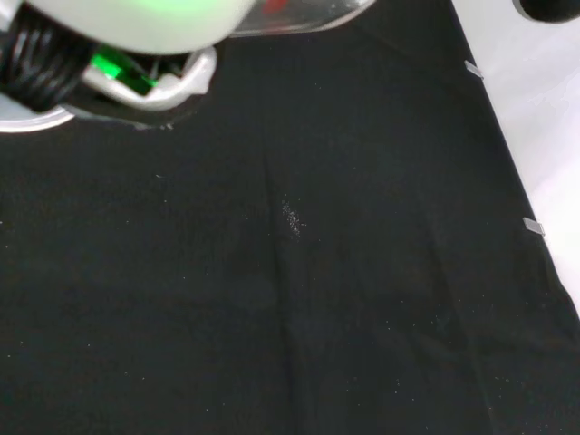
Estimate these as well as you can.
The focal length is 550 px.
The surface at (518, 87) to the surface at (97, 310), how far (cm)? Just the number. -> 77.1
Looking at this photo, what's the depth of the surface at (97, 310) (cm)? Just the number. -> 31.9
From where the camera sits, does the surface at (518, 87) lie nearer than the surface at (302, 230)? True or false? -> False.
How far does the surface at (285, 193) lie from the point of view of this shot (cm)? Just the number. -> 47.0
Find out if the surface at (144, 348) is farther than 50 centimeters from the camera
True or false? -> False.
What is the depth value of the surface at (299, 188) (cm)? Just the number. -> 48.4
